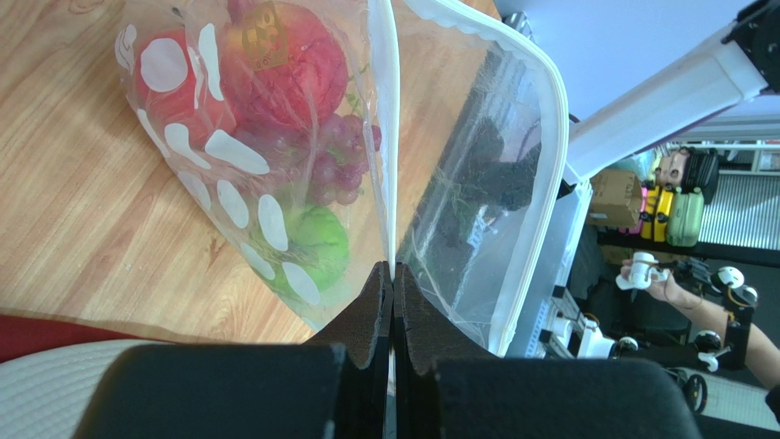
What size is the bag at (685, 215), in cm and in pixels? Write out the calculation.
True size ≈ 51.7 cm
Edges: (679, 246), (691, 191)
Size in pixels = √((691 − 679)² + (246 − 191)²) = 56 px
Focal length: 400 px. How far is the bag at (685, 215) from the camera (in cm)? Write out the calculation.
Depth = focal length × true size / size in pixels = 400 × 51.7 / 56 = 369.3 cm
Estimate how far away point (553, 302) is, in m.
0.93
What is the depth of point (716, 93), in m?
0.34
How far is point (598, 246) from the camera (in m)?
4.10
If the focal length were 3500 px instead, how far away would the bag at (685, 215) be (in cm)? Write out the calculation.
Depth = focal length × true size / size in pixels = 3500 × 51.7 / 56 = 3231.2 cm
